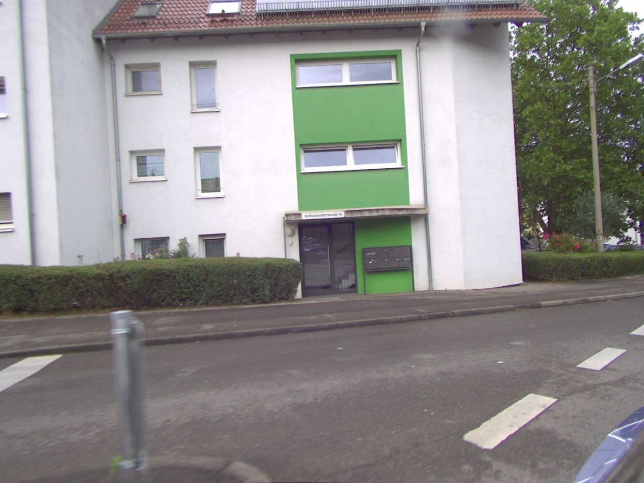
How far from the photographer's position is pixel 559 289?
43.9 ft

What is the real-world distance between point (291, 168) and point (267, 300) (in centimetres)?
455

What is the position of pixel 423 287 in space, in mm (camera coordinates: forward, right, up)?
(13413, 3344, -1474)

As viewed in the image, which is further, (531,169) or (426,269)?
(531,169)

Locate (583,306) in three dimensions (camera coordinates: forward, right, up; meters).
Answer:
(10.50, 6.60, -1.58)

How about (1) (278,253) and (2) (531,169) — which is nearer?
(1) (278,253)

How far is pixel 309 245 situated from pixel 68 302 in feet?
28.7

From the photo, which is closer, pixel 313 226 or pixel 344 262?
pixel 313 226

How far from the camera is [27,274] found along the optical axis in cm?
846

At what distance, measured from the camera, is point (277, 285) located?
10.5 metres

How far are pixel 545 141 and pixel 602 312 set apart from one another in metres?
20.1

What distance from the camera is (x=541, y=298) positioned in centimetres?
1121

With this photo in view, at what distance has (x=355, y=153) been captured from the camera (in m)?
15.9

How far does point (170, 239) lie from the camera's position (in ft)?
41.9

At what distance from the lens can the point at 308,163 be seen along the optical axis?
15695mm

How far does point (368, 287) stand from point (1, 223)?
10.4 metres

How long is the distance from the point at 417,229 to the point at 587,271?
8.91 metres

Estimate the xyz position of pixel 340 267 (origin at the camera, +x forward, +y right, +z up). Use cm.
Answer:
(1584, 70, -97)

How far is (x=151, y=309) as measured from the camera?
942 centimetres

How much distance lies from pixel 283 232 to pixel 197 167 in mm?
3549

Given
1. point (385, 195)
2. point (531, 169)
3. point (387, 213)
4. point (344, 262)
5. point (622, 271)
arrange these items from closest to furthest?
point (387, 213)
point (385, 195)
point (344, 262)
point (622, 271)
point (531, 169)

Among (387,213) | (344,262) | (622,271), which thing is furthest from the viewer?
(622,271)

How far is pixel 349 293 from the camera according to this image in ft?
43.1
